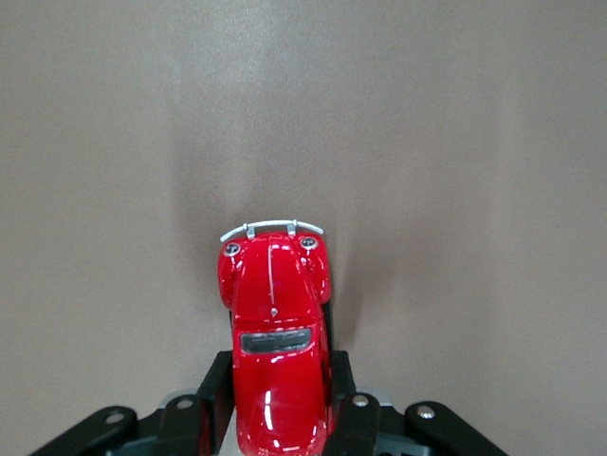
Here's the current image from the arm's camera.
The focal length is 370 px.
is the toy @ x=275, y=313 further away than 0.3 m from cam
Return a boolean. False
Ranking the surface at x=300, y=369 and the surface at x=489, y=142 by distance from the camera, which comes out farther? My answer is the surface at x=489, y=142.
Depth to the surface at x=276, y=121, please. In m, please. 0.157 m, roughly.
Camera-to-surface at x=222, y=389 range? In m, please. 0.136 m, roughly.
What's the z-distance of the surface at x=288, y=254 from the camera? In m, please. Approximately 0.139 m.
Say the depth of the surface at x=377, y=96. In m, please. 0.156 m, roughly.
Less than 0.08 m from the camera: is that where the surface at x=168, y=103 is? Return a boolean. False
